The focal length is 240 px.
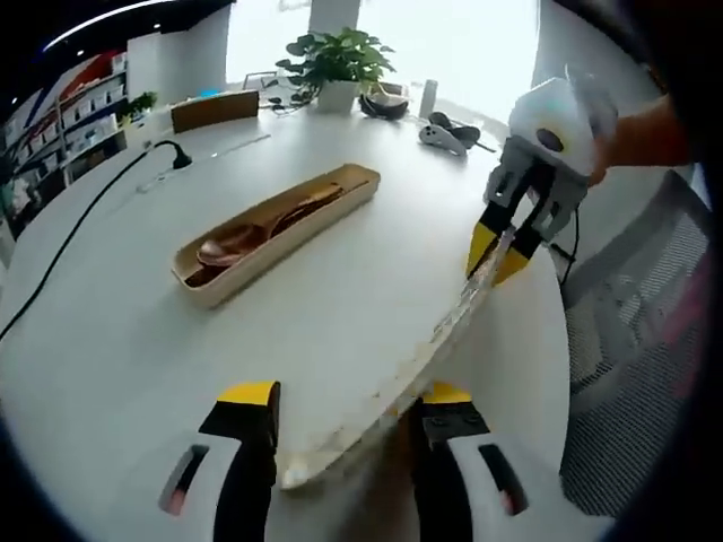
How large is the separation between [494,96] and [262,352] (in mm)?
2514

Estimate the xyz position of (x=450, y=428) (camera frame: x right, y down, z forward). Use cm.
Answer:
(3.3, 5.3, 6.4)

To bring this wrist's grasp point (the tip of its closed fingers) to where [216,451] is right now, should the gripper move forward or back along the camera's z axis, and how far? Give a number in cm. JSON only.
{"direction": "back", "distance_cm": 7.9}

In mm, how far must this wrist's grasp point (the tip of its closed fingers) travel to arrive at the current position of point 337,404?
24

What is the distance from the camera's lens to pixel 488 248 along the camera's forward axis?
0.176 m

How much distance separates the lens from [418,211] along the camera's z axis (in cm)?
26.8

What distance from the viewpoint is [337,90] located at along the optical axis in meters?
0.658

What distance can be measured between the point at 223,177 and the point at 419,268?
28.2cm

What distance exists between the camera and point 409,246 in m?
0.219

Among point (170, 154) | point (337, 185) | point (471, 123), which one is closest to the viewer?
point (337, 185)

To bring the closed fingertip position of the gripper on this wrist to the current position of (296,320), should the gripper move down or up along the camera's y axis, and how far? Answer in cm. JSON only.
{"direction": "up", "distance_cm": 2.0}

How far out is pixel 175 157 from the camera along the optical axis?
345 millimetres

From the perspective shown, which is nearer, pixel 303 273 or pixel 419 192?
pixel 303 273

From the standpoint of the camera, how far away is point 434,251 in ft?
0.722

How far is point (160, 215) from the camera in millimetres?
211

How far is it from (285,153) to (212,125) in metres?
0.442

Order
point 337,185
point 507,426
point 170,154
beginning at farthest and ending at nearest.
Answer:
point 170,154
point 337,185
point 507,426

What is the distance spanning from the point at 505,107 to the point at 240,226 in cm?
245.0

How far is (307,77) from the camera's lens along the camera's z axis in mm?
575

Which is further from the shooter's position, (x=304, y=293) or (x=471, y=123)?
(x=471, y=123)

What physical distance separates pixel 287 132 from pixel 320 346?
501 mm

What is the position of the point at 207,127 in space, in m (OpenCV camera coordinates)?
(-0.449, -0.450, 0.533)

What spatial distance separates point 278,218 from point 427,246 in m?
0.141

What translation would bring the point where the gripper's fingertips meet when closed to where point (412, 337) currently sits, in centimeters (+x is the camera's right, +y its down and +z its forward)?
(4.3, -0.7, 2.9)

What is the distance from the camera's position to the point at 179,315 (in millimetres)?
136

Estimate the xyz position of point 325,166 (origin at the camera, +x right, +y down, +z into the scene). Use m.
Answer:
(-0.040, -0.157, 0.327)

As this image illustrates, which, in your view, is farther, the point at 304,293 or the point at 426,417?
the point at 304,293
